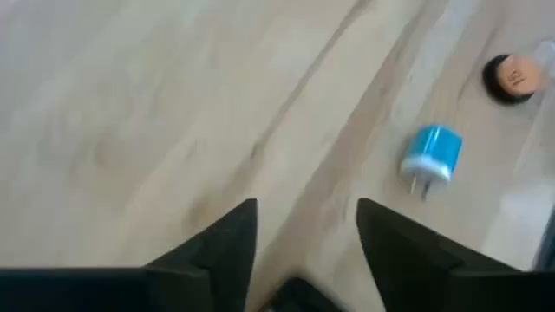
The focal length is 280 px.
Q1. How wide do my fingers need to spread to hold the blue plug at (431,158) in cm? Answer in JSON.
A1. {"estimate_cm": 3.5}

